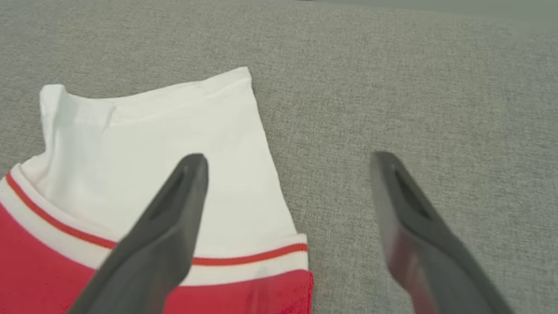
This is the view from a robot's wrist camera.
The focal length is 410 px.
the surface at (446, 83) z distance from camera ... 22.7cm.
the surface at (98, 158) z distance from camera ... 20.3cm.
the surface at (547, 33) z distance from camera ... 25.2cm.
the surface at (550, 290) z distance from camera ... 17.4cm.
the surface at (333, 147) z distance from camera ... 20.4cm.
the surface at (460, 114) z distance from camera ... 21.6cm.
